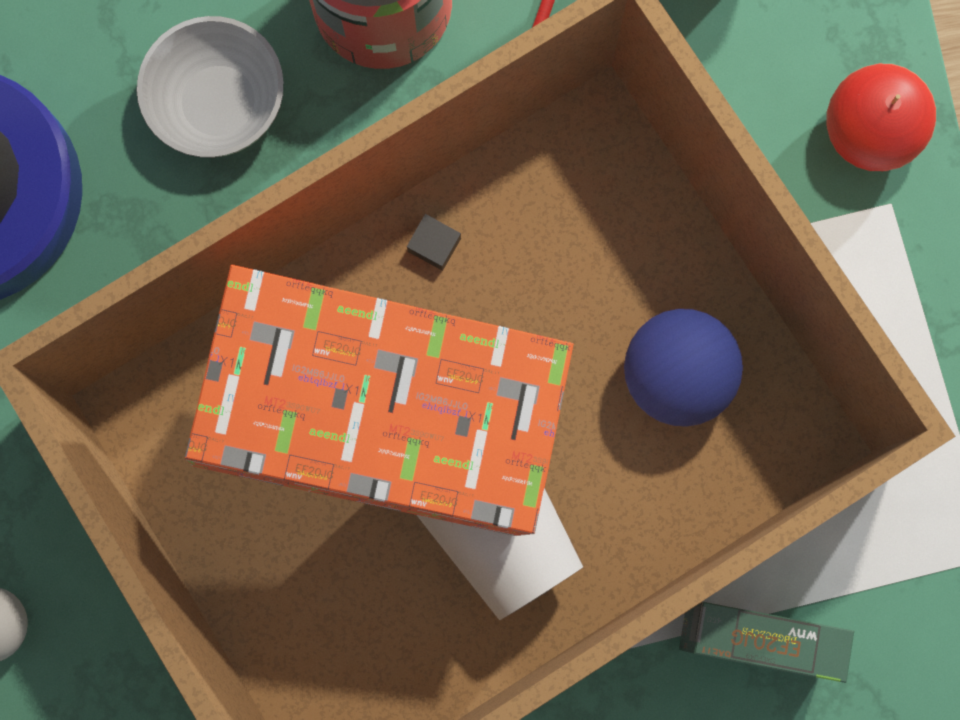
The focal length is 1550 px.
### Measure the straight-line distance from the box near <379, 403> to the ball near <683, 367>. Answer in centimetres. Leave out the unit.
18.2

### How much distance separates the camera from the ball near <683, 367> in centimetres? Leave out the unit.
85.0

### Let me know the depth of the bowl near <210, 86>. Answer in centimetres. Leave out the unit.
94.5

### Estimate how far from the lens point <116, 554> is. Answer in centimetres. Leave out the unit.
78.5

